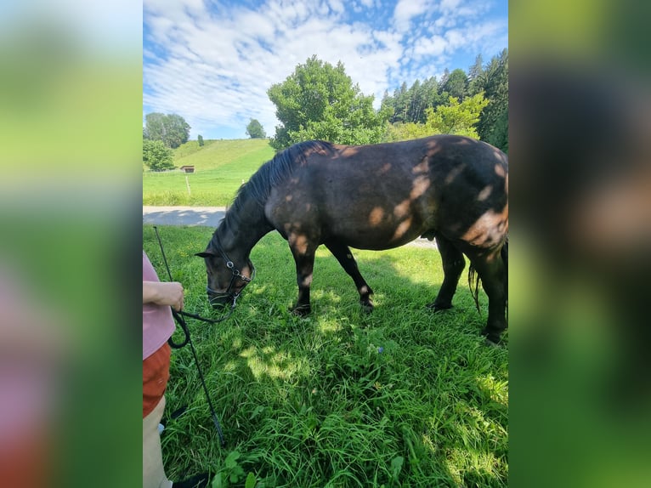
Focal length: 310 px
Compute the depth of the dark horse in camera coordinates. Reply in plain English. 2.19 m, roughly.
